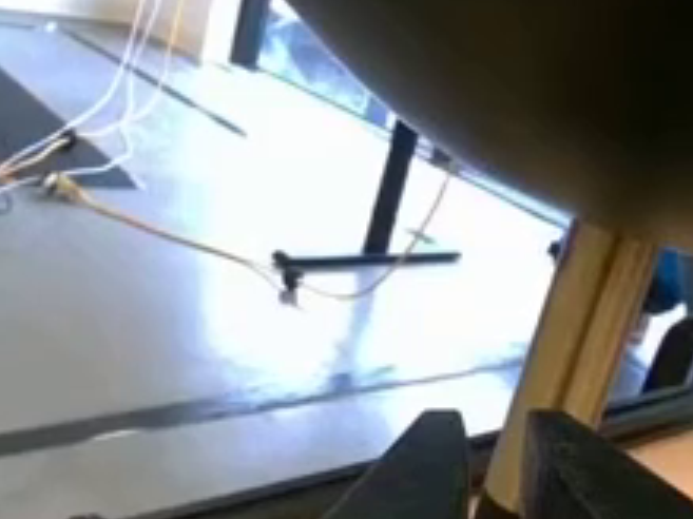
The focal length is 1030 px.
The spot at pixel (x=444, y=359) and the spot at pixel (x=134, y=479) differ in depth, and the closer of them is the spot at pixel (x=134, y=479).
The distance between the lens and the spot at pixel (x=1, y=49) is 14.7 feet.
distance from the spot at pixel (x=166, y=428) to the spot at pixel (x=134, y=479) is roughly 0.7 feet
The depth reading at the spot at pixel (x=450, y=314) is 10.5 feet.
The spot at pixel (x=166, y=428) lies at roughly 7.1 feet from the camera.
